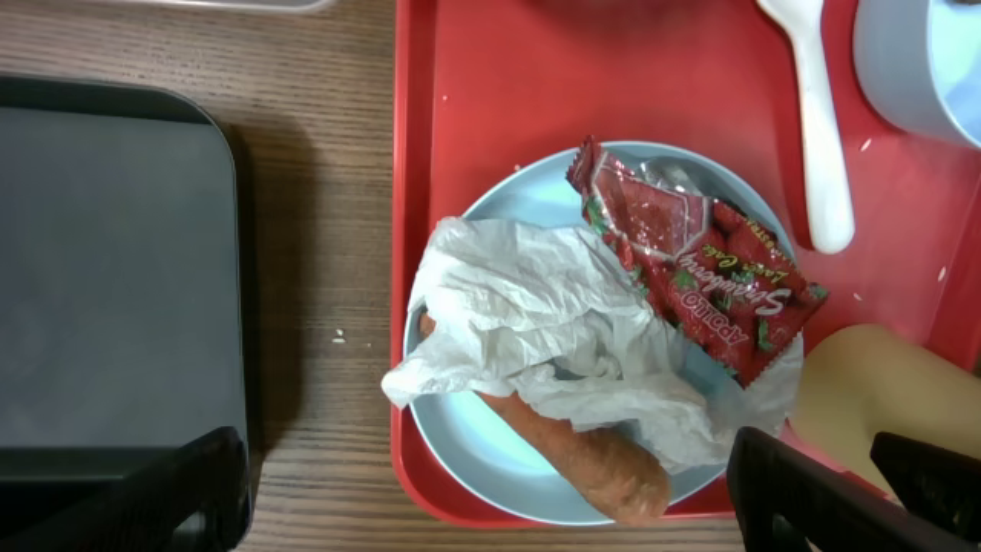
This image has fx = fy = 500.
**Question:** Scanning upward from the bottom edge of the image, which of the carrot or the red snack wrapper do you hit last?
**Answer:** the red snack wrapper

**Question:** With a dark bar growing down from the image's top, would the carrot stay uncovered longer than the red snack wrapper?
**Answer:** yes

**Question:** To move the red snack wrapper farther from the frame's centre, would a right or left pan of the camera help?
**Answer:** left

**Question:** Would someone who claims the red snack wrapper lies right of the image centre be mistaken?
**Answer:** no

